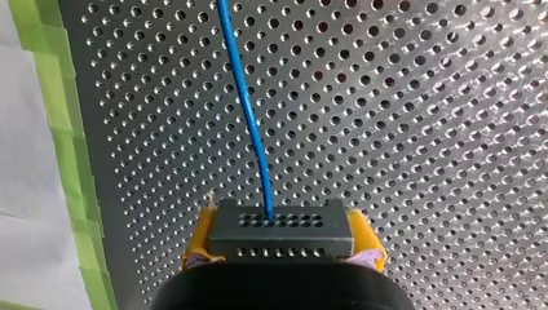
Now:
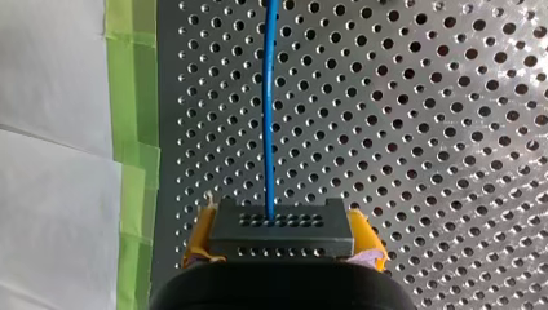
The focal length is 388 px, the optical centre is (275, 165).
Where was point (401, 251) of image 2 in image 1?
[322, 112]
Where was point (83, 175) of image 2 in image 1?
out of view
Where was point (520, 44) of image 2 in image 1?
out of view
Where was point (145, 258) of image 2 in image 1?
[81, 152]
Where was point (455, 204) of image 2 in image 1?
[369, 56]
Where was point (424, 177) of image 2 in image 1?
[336, 29]
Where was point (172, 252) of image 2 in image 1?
[106, 142]
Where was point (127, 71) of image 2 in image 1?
out of view
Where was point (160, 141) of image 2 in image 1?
[65, 21]
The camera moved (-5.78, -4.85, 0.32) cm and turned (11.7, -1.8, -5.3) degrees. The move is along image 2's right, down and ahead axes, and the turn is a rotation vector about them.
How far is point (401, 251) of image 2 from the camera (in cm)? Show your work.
Match in image 1: (322, 112)
Lens distortion: small
Corrected for the turn = (322, 112) rotated by (-11.7, 1.8, 5.3) degrees = (335, 197)
Parallax in x = 335 - 401 = -66 px
Pixels from centre = 335 - 275 = 60 px
Depth = (focal length · move right - pixels from centre · move ahead) / parallax = (388 · (-5.78) - 60 · 0.32) / (-66) = (-2242.64 - 19.2) / (-66) = -2261.84 / (-66) = 34.3 cm
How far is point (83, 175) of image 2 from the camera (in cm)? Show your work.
Match in image 1: out of view, so can't triangulate
Depth by eye ≈ 41.5 cm
